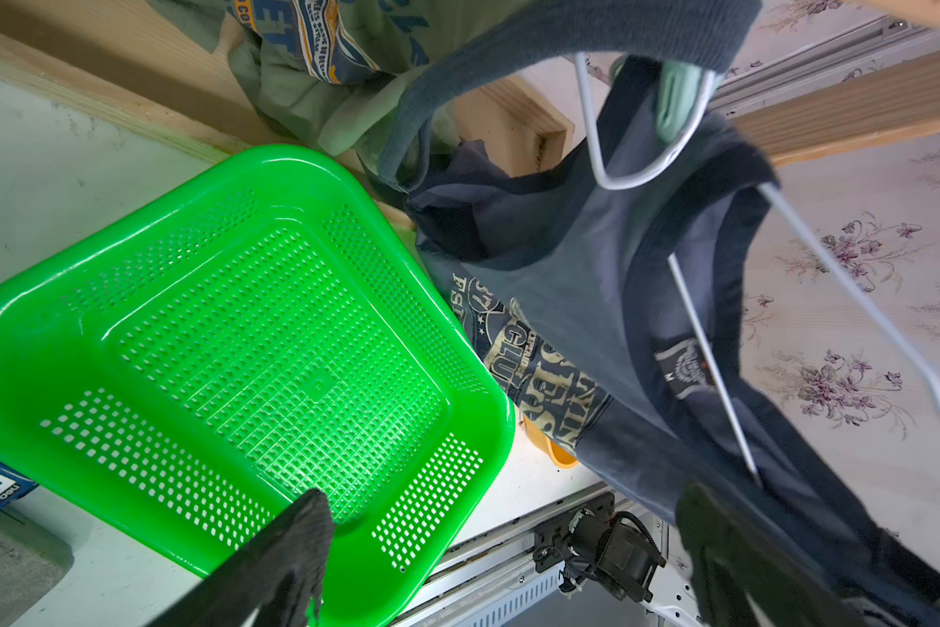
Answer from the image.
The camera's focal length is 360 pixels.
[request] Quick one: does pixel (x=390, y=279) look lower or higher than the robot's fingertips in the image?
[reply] Higher
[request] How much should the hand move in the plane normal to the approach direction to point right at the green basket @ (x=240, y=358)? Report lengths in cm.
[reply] Left 25.4 centimetres, down 11.2 centimetres
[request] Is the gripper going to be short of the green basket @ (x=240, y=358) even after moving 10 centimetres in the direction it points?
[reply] Yes
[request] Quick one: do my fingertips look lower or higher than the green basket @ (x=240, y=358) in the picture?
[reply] Lower
